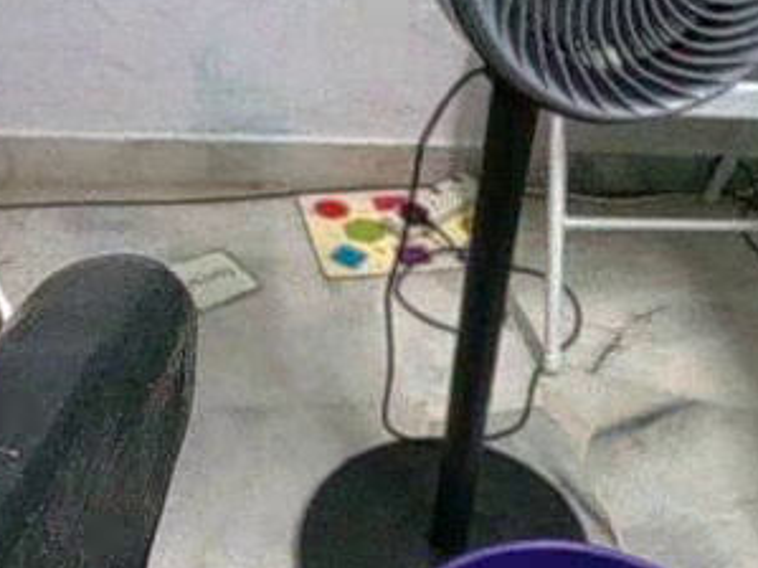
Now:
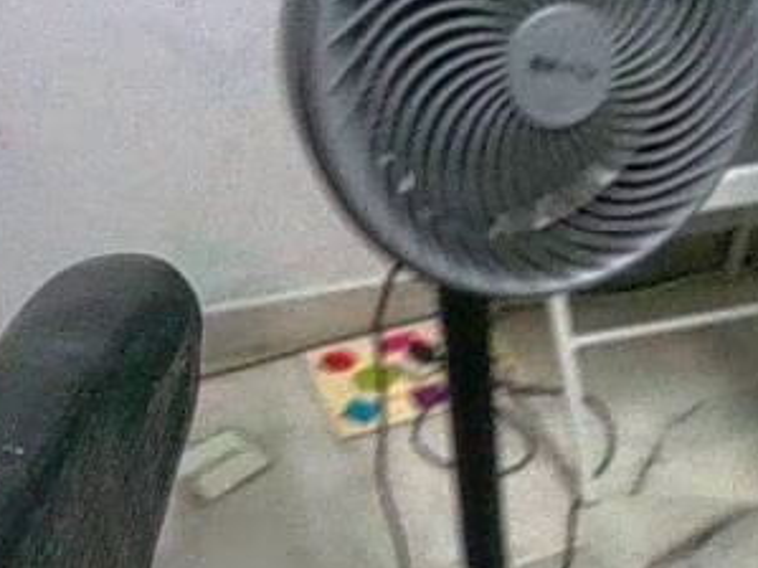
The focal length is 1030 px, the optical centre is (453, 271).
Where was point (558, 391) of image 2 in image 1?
[534, 271]
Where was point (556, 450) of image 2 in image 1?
[526, 321]
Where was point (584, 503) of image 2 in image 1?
[545, 371]
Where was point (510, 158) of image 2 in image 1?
out of view
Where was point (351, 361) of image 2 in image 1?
[342, 211]
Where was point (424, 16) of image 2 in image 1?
out of view
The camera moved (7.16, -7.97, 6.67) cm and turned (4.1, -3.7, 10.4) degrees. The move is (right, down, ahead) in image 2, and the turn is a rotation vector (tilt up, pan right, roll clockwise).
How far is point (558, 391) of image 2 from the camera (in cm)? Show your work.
Same point in image 1: (534, 271)
Lens distortion: small
With the camera's turn undone = (534, 271) rotated by (-4.1, 3.7, -10.4) degrees = (607, 324)
Shift in y = 324 − 391 = -67 px
Pixels from centre = 324 − 271 = 53 px
Depth = (focal length × move down − pixels from centre × move ahead) ÷ shift = (1030 × (-7.97) − 53 × 6.67) ÷ (-67) = (-8209.1 − 353.51) ÷ (-67) = -8562.61 ÷ (-67) = 127.8 cm
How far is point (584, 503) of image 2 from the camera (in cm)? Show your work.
Same point in image 1: (545, 371)
Lens distortion: small
With the camera's turn undone = (545, 371) rotated by (-4.1, 3.7, -10.4) degrees = (637, 422)
Shift in y = 422 − 503 = -81 px
Pixels from centre = 422 − 271 = 151 px
Depth = (focal length × move down − pixels from centre × move ahead) ÷ shift = (1030 × (-7.97) − 151 × 6.67) ÷ (-81) = (-8209.1 − 1007.17) ÷ (-81) = -9216.27 ÷ (-81) = 113.8 cm
